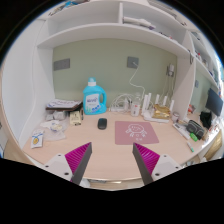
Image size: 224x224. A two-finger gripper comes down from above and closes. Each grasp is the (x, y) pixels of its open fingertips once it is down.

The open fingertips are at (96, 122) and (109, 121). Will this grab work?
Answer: Yes

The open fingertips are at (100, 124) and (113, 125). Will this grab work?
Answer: No

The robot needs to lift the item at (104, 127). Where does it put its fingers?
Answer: [[96, 124], [108, 124]]

